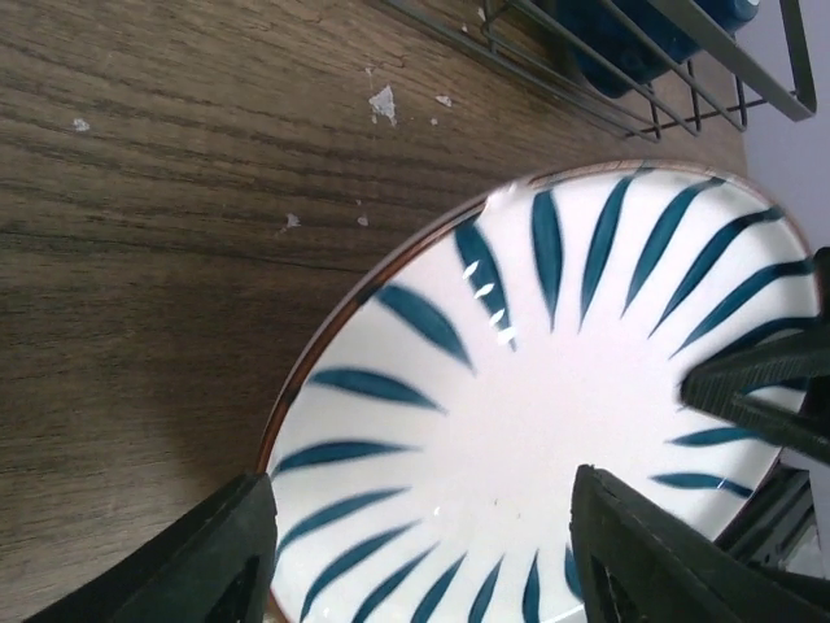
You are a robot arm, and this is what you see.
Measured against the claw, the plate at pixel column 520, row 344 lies right.
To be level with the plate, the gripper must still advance sixty-two millimetres.
